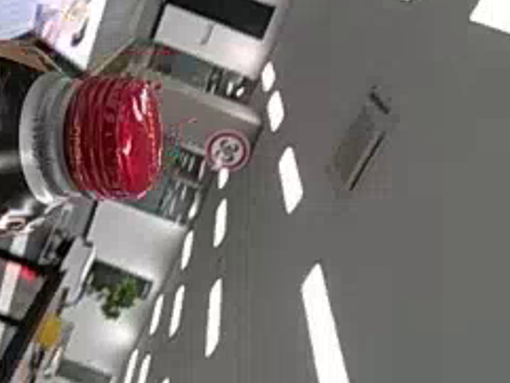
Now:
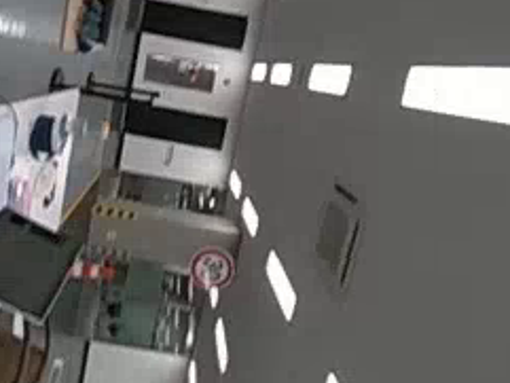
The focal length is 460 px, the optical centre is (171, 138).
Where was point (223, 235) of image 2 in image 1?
[244, 123]
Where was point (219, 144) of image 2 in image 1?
[260, 33]
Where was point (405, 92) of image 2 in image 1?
[479, 5]
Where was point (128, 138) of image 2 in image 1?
[168, 9]
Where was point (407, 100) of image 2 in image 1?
[478, 15]
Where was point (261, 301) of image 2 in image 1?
[267, 190]
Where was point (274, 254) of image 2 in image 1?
[290, 151]
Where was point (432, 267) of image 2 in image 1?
[447, 189]
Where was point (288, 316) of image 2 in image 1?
[290, 208]
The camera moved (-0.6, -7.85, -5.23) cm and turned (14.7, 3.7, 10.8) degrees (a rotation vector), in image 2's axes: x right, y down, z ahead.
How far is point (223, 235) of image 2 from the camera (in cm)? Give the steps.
In image 1: (244, 123)
Lens distortion: small
Corrected for the turn = (244, 123) rotated by (-14.7, -3.7, -10.8) degrees = (222, 231)
Parallax in y = 231 - 235 = -4 px, too small to triangulate
Depth ~ 788.1 cm
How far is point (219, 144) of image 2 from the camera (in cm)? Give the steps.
In image 1: (260, 33)
Lens distortion: small
Corrected for the turn = (260, 33) rotated by (-14.7, -3.7, -10.8) degrees = (218, 141)
Parallax in y = 141 - 144 = -3 px, too small to triangulate
Depth ~ 1048.4 cm
